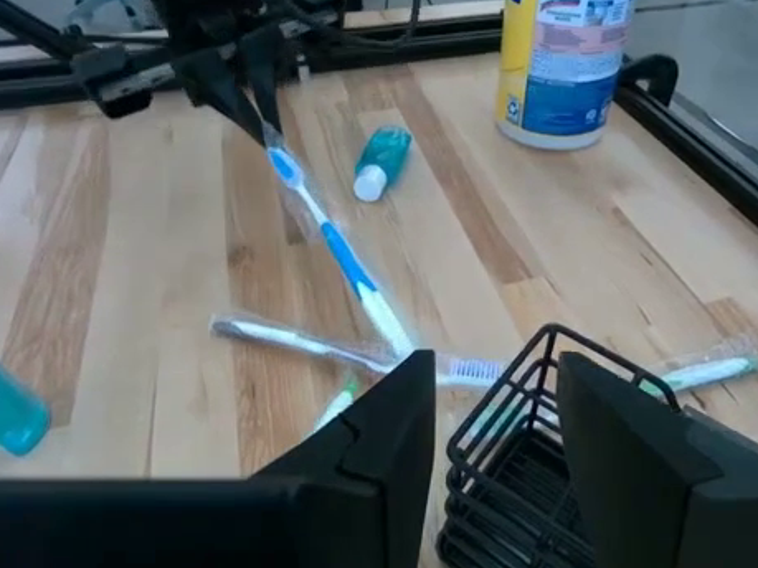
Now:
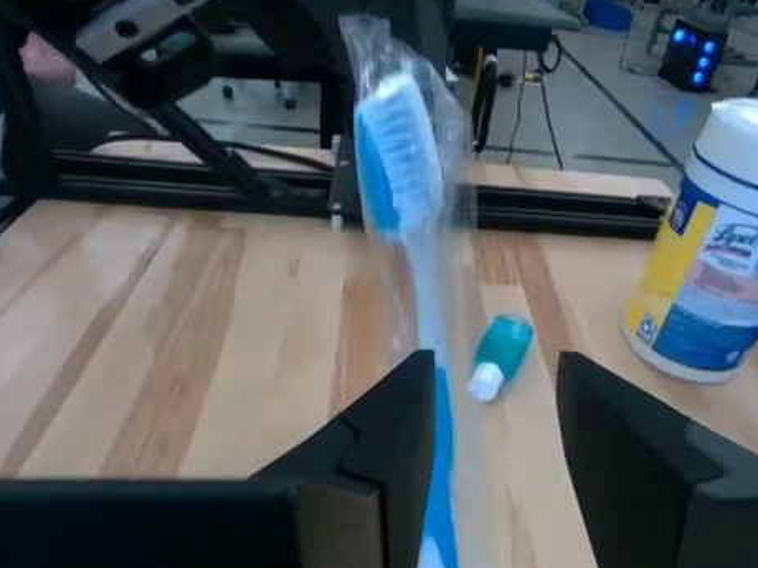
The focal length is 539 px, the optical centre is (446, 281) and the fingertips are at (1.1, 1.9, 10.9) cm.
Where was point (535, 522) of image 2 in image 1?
[435, 286]
